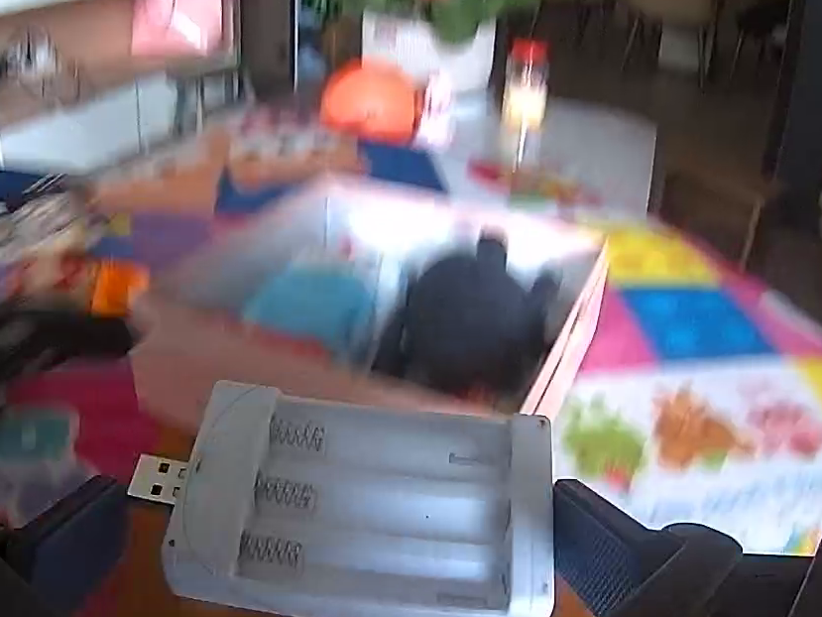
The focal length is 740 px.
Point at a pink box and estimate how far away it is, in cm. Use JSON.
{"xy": [225, 347], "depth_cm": 33.5}
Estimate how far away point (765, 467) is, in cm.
33.6
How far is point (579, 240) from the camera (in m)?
0.422
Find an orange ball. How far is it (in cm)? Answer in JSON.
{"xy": [369, 99], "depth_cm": 103.9}
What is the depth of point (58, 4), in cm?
219.6
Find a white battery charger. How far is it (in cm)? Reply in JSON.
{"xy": [374, 516], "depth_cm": 11.7}
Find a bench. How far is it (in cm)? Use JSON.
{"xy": [701, 327], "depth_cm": 45.7}
